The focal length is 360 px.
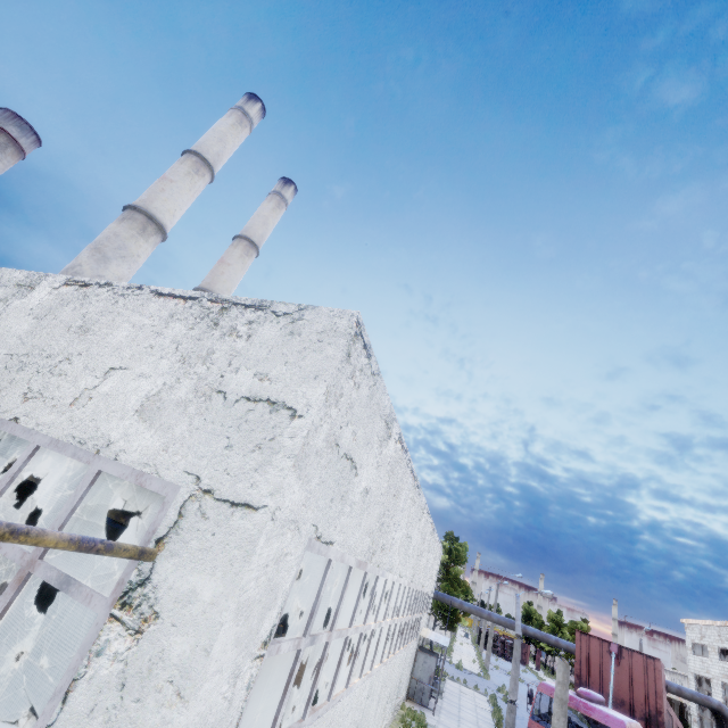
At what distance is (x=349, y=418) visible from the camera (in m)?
5.32

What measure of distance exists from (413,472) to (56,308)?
30.1 feet

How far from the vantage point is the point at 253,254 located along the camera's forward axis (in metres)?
30.7

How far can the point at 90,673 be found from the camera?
3.31 meters

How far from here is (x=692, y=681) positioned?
3491 cm

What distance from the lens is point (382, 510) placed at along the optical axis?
8031 mm

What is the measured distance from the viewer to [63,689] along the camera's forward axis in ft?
10.9

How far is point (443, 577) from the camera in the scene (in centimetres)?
3020

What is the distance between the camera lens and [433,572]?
74.3 ft

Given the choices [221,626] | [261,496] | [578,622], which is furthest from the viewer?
[578,622]

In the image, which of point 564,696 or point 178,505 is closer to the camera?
point 178,505

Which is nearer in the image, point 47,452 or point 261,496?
point 261,496

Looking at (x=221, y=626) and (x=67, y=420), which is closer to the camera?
(x=221, y=626)

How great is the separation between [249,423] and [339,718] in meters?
7.38

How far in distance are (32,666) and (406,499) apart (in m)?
10.8

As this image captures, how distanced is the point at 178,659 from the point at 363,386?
369 cm

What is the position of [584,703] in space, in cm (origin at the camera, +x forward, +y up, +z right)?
(1262, -1177, 763)

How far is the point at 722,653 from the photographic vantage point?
1280 inches

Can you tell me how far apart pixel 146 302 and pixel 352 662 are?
8656 mm

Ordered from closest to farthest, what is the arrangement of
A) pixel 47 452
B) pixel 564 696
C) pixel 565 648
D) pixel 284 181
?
pixel 564 696
pixel 47 452
pixel 565 648
pixel 284 181

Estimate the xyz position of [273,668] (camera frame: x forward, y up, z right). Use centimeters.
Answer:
(1611, -1347, -400)

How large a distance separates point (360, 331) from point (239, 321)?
1.83m

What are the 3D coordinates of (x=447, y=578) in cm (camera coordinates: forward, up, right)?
(2983, -1757, 685)
